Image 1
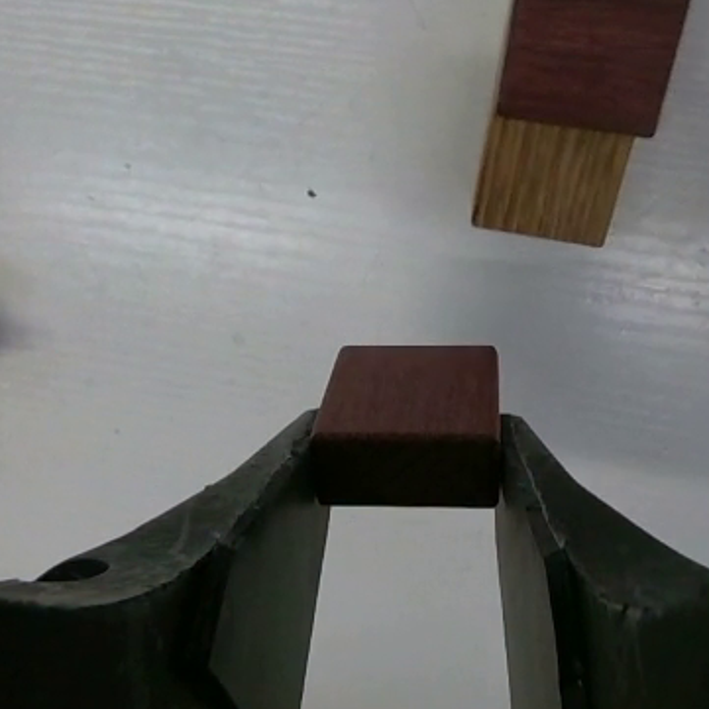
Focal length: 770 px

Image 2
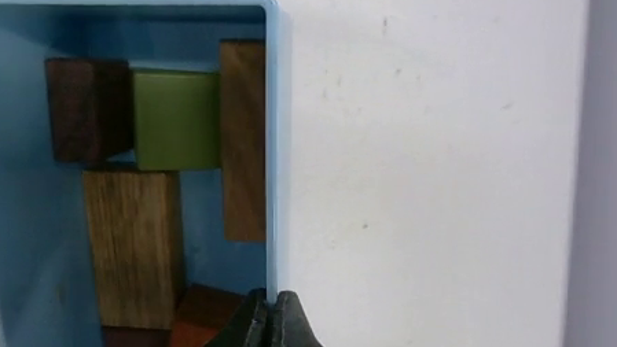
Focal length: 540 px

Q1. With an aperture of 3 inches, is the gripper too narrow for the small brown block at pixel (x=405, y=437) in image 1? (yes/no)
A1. no

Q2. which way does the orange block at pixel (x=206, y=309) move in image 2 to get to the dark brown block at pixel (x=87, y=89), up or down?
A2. up

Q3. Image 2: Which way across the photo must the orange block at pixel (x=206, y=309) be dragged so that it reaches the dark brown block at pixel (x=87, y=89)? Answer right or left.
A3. left

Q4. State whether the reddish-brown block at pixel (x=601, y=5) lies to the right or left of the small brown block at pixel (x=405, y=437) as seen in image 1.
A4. right

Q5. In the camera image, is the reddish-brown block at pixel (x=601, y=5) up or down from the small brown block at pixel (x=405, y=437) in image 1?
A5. up

